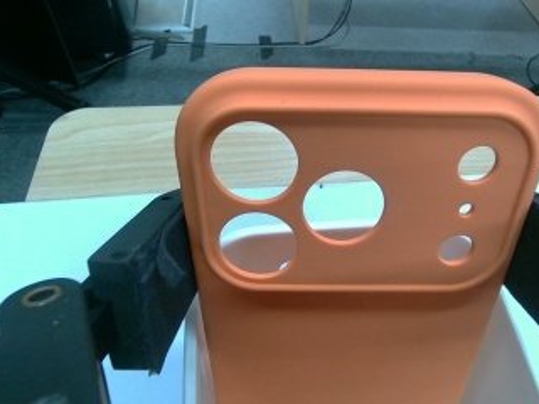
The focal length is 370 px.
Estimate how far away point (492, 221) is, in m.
0.080
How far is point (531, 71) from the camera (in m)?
1.520
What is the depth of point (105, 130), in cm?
28.1
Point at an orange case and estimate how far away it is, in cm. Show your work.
Pixel: (352, 329)
Edge pixels: (191, 236), (517, 236)
Size in pixels = 517 - 191 = 326 px
True size: about 7.4 cm
Depth = focal length * true size / size in pixels = 370 * 7.4 / 326 = 8.4 cm
